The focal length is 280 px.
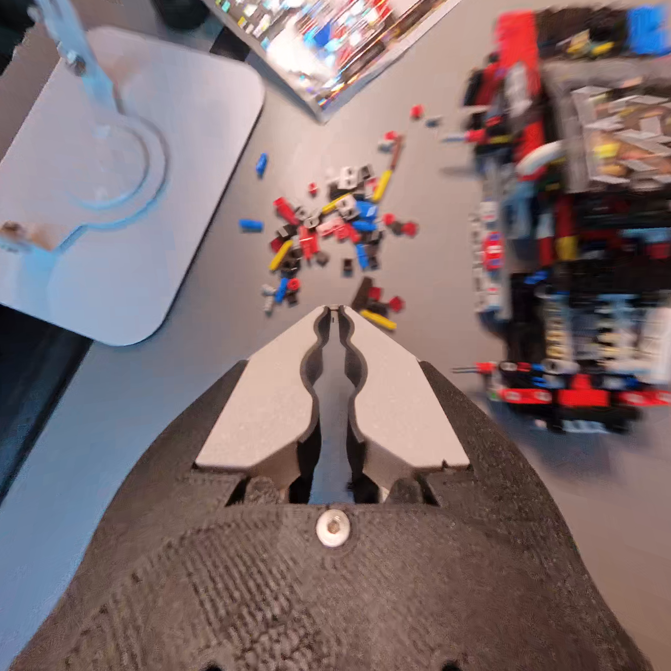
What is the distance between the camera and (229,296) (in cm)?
19.5

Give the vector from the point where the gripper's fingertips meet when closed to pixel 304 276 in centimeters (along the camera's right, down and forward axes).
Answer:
(-2.2, -2.7, 4.3)

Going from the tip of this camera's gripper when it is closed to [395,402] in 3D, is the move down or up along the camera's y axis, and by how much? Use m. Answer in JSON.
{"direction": "down", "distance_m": 0.034}

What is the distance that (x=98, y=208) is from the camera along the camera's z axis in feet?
0.646

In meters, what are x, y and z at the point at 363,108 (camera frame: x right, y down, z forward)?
(0.021, -0.170, 0.211)

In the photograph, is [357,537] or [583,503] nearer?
[357,537]

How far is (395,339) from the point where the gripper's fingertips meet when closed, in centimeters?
5.6

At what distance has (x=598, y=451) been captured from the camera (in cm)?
17.4

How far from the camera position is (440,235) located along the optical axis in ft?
0.644

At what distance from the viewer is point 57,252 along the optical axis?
0.199 m

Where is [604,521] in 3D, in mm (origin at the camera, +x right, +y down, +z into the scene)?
(160, 111, 168)

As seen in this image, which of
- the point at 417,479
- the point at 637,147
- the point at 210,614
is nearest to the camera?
the point at 210,614

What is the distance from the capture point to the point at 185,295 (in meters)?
0.196

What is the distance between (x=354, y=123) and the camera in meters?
0.210

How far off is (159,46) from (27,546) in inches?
14.32

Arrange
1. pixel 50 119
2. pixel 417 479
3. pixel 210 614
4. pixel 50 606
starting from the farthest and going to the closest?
pixel 50 119 → pixel 50 606 → pixel 417 479 → pixel 210 614

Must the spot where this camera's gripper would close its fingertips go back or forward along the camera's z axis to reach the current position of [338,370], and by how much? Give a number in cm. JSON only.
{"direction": "forward", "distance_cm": 3.4}

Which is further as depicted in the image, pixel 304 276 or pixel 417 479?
pixel 304 276

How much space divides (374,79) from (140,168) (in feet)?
0.604

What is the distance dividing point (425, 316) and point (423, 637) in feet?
0.548

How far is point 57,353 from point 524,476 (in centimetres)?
26.7

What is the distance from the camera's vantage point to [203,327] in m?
0.193

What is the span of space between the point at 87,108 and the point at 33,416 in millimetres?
225

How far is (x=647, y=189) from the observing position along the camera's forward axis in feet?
0.404

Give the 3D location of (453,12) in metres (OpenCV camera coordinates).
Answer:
(0.092, -0.251, 0.219)

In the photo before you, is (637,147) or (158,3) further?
(158,3)

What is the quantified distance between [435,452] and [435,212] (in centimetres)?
18.1
